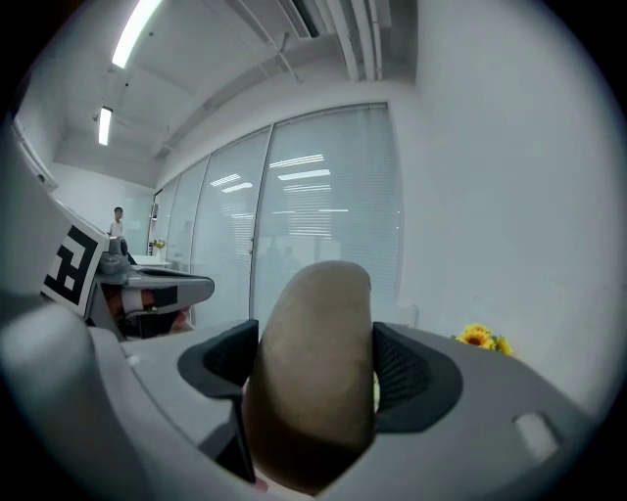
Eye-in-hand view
Can you tell me which is farther away, the point at 259,141 or the point at 323,224? Reply in plain English.
Answer: Seen from the camera, of the point at 259,141 and the point at 323,224 the further one is the point at 259,141.
Depth reading at the point at 407,248? Reply in plain English.
Answer: In camera coordinates, the point at 407,248 has a depth of 75.9 centimetres.
What's the distance from my viewpoint to the point at 198,157? Reply in plain English.
Answer: The point at 198,157 is at a depth of 171.5 centimetres.
The point at 259,141 and the point at 292,146: distance? Reply in plain English.
Answer: The straight-line distance between the point at 259,141 and the point at 292,146 is 46.0 centimetres.
